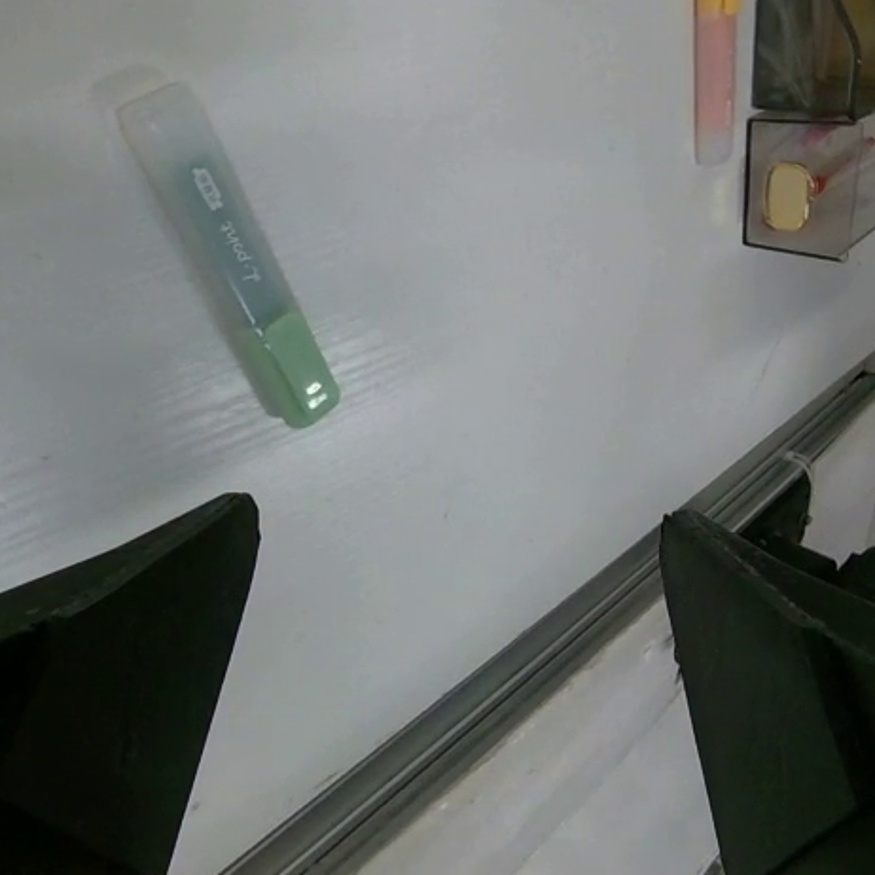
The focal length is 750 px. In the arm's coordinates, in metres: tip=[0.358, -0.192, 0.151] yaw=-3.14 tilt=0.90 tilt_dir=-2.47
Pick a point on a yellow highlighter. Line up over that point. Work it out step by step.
Yellow highlighter: pixel (714, 137)
Where the gripper would land: (171, 372)
Offset right in the picture ≈ 0.300 m
Offset up in the picture ≈ 0.074 m
Picture right, in the arm's axes = (cos(yaw), sin(yaw)) = (cos(-3.14), sin(-3.14)) = (-1.000, -0.002)
Picture up, in the arm's axes = (-sin(yaw), cos(yaw)) = (0.002, -1.000)
Move = offset right × picture right + offset up × picture up = 0.300 × (-1.000, -0.002) + 0.074 × (0.002, -1.000) = (-0.300, -0.075) m
New position = tip + move = (0.358, -0.192) + (-0.300, -0.075) = (0.058, -0.267) m
Length of the move = √((-0.300)² + (-0.075)²) = 0.309 m
Lined up before the move (within 0.02 m)? 0.309 ≥ 0.02, so no
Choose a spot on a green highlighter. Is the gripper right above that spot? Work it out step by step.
Green highlighter: pixel (171, 137)
Where the gripper would land: (171, 372)
Offset right in the picture ≈ 0.007 m
Offset up in the picture ≈ 0.071 m
Picture right, in the arm's axes = (cos(yaw), sin(yaw)) = (cos(-3.14), sin(-3.14)) = (-1.000, -0.002)
Picture up, in the arm's axes = (-sin(yaw), cos(yaw)) = (0.002, -1.000)
Move = offset right × picture right + offset up × picture up = 0.007 × (-1.000, -0.002) + 0.071 × (0.002, -1.000) = (-0.007, -0.071) m
New position = tip + move = (0.358, -0.192) + (-0.007, -0.071) = (0.351, -0.263) m
Length of the move = √((-0.007)² + (-0.071)²) = 0.071 m
Lined up (within 0.02 m)? 0.071 ≥ 0.02, so no
